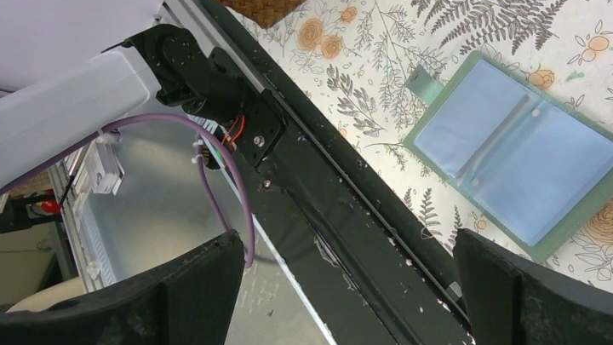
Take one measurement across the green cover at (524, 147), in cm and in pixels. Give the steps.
Real size ≈ 15.7 cm
Edge pixels: (449, 82), (596, 211)
Size in the image = √((596 - 449)² + (211 - 82)²) = 196 px
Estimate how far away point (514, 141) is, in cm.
29.3
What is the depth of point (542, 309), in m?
0.080
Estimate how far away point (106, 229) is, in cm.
69.5
